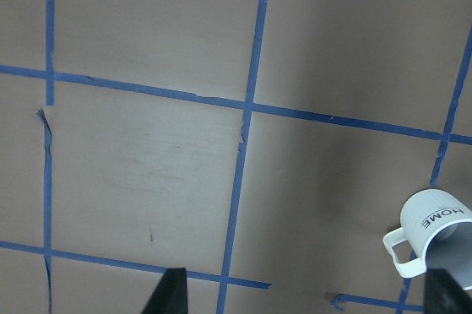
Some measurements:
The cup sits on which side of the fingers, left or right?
right
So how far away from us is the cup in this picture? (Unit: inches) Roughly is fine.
~19 inches
